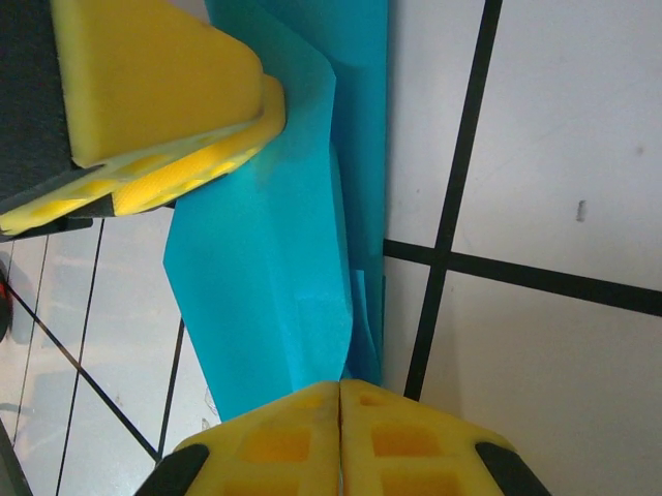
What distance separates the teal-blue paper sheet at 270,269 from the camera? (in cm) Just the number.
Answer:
12
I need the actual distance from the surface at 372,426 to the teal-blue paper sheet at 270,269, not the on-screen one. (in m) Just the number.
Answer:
0.06
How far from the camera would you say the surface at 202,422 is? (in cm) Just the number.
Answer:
14
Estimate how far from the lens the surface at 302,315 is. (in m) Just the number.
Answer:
0.11
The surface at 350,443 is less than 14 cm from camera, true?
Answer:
yes
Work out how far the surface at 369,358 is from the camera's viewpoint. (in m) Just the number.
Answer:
0.10
